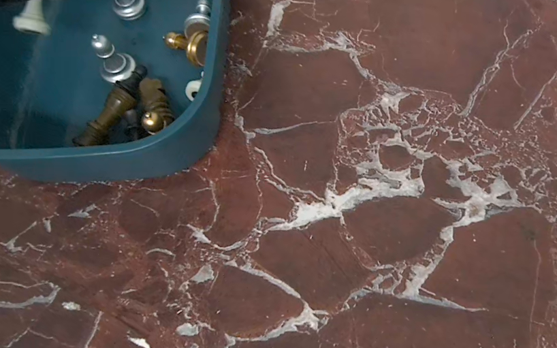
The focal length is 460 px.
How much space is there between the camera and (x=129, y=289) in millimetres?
328

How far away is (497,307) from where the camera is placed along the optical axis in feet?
0.924

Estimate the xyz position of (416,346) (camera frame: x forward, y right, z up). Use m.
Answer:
(0.283, 0.088, -0.102)

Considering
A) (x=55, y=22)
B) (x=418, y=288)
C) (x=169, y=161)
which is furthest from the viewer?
(x=55, y=22)

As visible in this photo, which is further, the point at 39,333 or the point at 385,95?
the point at 385,95

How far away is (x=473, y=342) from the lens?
27.7 cm

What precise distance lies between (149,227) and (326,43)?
184mm

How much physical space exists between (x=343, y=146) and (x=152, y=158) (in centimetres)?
12.7

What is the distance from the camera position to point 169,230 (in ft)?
1.110

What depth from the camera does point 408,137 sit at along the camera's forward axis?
1.104ft

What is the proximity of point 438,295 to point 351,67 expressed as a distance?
180 millimetres

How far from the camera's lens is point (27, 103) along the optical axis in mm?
385

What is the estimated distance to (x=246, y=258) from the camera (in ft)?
1.059

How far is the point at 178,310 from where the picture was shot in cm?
31.7

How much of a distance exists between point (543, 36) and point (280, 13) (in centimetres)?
22.8

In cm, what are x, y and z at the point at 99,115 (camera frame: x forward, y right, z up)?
(37.5, -12.2, 4.1)

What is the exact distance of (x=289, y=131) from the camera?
353 mm

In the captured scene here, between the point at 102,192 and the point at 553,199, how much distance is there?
1.047 ft

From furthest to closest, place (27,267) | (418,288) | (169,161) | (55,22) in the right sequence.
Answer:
(55,22) → (27,267) → (169,161) → (418,288)

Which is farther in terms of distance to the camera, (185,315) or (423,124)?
(423,124)

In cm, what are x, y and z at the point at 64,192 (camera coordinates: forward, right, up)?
(36.0, -13.8, -1.0)

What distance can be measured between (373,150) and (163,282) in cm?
16.2

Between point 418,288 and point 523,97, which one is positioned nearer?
point 418,288
